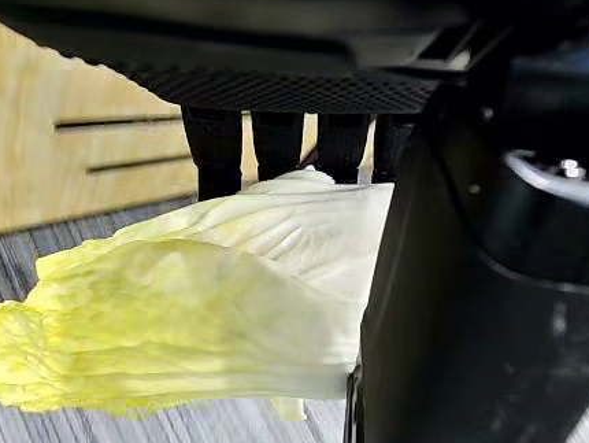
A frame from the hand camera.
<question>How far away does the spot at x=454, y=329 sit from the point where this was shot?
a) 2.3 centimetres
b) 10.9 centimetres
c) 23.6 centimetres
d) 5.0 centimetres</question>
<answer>d) 5.0 centimetres</answer>
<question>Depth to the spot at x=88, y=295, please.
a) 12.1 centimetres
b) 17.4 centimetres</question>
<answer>a) 12.1 centimetres</answer>
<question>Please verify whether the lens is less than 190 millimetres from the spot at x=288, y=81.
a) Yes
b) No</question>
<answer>a) Yes</answer>
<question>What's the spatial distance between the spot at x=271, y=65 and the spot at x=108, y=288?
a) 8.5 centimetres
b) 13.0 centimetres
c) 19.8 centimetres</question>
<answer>a) 8.5 centimetres</answer>
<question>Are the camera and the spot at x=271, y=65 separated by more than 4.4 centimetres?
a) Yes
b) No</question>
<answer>a) Yes</answer>
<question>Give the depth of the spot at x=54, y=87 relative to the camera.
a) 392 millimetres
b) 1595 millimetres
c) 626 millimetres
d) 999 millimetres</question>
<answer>a) 392 millimetres</answer>
